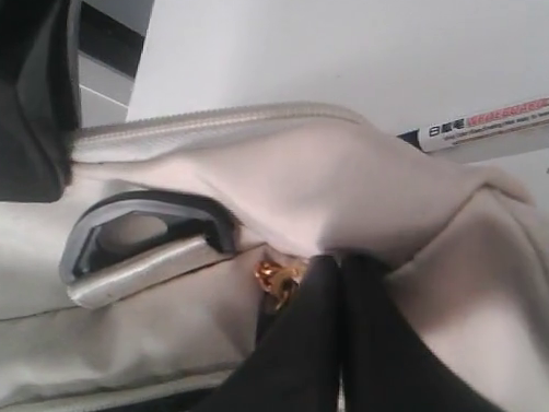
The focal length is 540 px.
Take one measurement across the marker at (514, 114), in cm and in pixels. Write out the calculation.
Physical size ≈ 1.4 cm
Edges: (512, 105), (518, 130)
Size in the image = √((518 − 512)² + (130 − 105)²) = 26 px
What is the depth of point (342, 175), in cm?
12.3
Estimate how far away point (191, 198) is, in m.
0.14
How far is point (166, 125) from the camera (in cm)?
14.0
